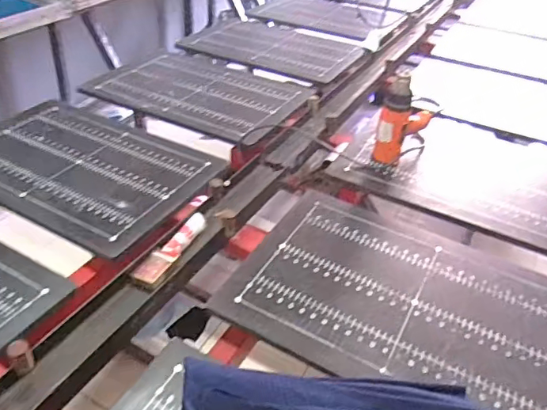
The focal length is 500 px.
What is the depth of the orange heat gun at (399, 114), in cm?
122.4
